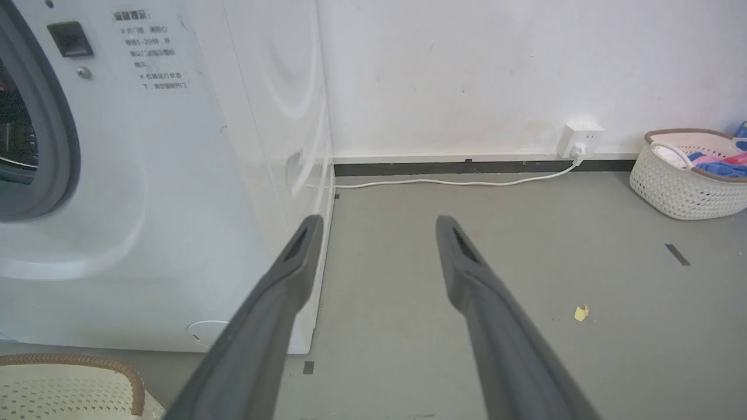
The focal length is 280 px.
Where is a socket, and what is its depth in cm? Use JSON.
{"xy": [579, 133], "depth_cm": 75.9}
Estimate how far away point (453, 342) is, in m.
0.500
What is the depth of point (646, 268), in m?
0.596
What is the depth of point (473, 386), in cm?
44.7
